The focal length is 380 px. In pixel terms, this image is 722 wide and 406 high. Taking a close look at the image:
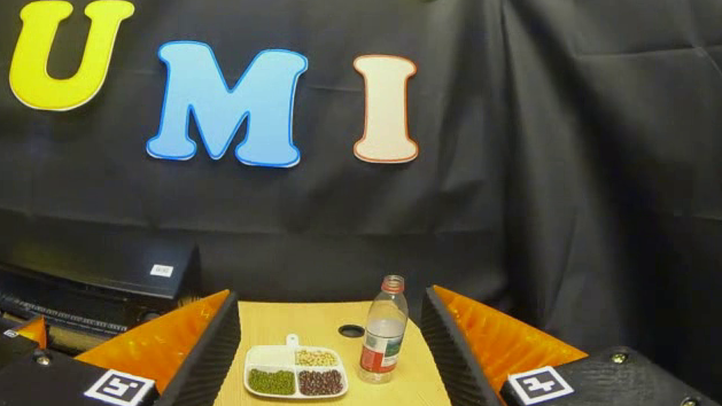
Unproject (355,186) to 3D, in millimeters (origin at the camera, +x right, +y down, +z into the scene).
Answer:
(-13, -42, 825)

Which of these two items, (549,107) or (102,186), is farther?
(549,107)

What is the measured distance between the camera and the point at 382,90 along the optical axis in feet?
2.71

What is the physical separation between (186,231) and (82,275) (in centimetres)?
35.1

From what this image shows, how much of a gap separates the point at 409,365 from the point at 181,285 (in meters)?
0.38

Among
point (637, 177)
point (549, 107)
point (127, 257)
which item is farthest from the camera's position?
point (549, 107)

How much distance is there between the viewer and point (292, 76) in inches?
29.72

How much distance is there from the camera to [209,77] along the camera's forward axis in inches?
27.33

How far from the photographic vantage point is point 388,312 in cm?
49.4

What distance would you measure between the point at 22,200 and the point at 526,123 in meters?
1.24

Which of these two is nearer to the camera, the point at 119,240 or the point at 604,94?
the point at 119,240

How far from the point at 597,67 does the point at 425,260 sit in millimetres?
680

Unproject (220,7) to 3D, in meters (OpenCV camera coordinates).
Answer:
(-0.315, -0.493, 0.679)

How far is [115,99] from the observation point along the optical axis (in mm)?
631

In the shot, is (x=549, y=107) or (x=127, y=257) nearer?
(x=127, y=257)

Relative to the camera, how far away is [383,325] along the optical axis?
49.4 centimetres

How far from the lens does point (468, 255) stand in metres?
0.93

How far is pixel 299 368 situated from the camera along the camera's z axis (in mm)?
515

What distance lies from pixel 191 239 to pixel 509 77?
3.033ft

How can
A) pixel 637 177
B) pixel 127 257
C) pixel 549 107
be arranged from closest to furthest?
pixel 127 257 → pixel 637 177 → pixel 549 107

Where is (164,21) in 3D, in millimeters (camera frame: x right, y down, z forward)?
(-436, -443, 639)

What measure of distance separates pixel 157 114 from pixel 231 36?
0.26 m

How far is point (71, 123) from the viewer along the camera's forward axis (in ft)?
1.97
